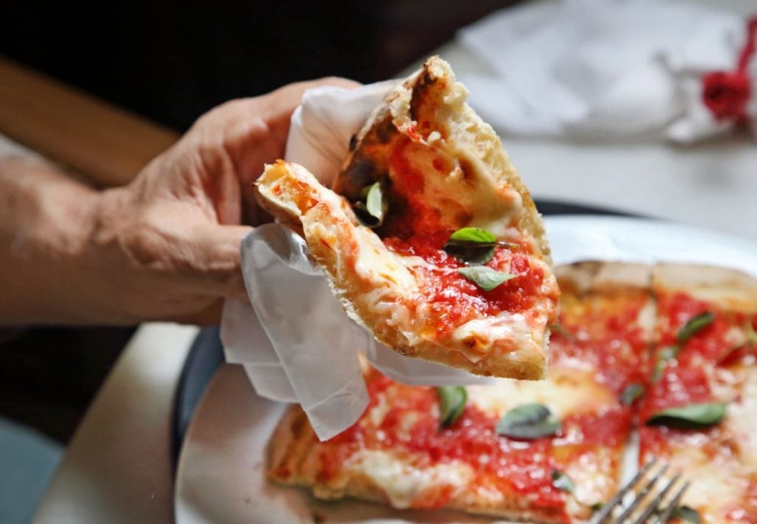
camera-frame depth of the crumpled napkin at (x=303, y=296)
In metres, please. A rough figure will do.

0.62 metres

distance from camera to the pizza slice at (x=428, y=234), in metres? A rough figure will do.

0.59 metres

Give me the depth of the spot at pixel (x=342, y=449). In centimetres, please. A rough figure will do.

69 centimetres

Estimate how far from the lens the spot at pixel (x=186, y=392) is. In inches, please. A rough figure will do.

28 inches

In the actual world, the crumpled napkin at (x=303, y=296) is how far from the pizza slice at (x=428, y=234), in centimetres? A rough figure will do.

7 centimetres

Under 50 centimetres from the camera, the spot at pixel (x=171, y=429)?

no

